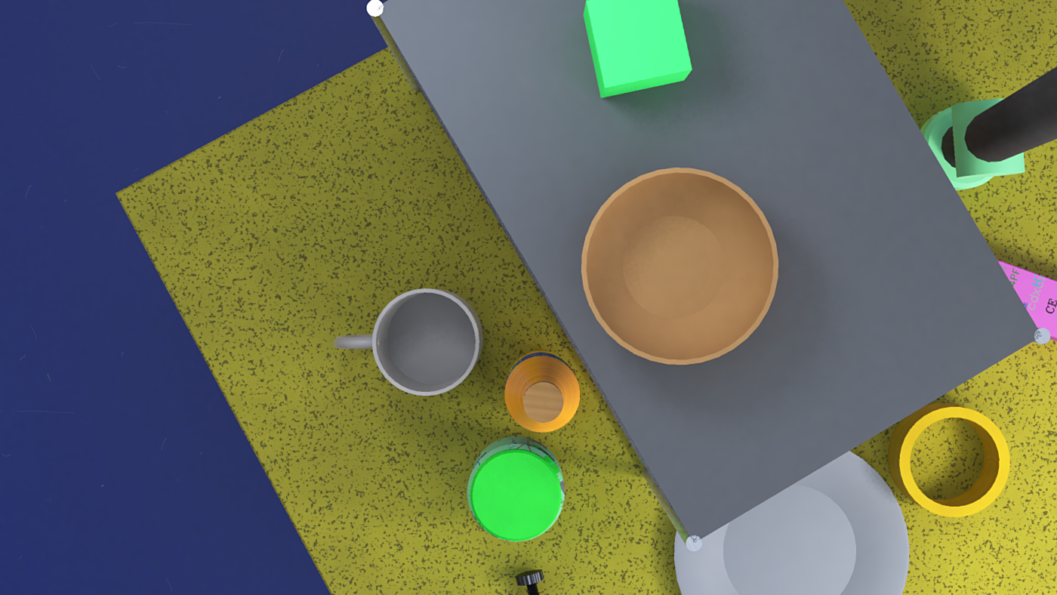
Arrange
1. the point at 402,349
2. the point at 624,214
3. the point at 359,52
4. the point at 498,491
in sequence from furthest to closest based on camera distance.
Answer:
the point at 359,52
the point at 402,349
the point at 498,491
the point at 624,214

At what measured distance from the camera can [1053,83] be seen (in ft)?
3.282

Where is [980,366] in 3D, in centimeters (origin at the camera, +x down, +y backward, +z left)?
(4.4, -106.6, -28.6)

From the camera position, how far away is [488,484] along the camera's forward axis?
54.20 inches

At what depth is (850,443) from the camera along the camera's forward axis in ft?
3.497

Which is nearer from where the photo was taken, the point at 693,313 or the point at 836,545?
the point at 693,313

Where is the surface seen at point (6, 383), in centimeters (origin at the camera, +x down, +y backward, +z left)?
(11.0, -216.5, 67.1)

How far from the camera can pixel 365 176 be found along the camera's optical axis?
1.476 meters

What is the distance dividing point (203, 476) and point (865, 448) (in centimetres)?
99.6

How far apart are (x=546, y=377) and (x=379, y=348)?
0.538 ft

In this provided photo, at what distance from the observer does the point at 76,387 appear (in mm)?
2165

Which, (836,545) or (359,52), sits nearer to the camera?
(836,545)

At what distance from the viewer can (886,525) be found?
4.804 feet

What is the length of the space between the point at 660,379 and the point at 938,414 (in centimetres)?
45.1

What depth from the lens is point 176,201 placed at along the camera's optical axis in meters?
1.476

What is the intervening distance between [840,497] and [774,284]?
0.501 metres

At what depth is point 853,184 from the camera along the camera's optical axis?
106.5 centimetres

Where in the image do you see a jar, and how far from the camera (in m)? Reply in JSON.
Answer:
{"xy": [516, 488], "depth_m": 1.377}
